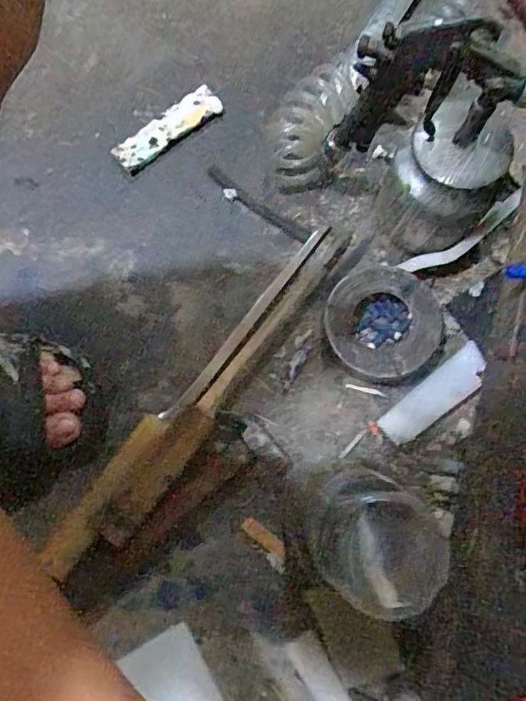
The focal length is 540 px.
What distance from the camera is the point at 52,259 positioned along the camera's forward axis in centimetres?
56.2

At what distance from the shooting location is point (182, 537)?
488 mm

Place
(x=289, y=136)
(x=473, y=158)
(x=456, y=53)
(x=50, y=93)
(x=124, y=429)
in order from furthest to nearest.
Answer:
1. (x=50, y=93)
2. (x=289, y=136)
3. (x=124, y=429)
4. (x=473, y=158)
5. (x=456, y=53)

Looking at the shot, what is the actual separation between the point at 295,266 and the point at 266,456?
0.198 m

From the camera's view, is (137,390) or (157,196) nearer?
(137,390)

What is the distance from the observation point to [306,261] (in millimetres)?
564

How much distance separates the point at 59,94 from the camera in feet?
2.042

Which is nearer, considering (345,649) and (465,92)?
(465,92)

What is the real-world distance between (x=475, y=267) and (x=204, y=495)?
35.9cm

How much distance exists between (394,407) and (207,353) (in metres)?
0.192

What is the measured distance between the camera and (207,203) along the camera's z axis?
58.4cm

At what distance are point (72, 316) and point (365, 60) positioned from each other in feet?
1.176

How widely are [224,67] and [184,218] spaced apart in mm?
210

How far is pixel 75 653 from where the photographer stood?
267mm

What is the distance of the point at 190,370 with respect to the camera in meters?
0.538

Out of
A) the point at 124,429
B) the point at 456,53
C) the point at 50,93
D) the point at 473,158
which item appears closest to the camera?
the point at 456,53

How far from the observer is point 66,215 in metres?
0.574

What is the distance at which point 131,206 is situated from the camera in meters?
0.582

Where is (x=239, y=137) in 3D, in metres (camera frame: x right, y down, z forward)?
(-0.025, -0.231, 0.586)

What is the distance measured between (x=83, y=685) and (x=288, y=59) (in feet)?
2.074

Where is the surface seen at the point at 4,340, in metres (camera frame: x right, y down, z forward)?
(-0.237, -0.009, 0.494)

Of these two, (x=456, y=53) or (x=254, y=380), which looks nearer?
(x=456, y=53)

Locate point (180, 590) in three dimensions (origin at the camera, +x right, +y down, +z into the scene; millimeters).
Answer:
(-74, 214, 482)
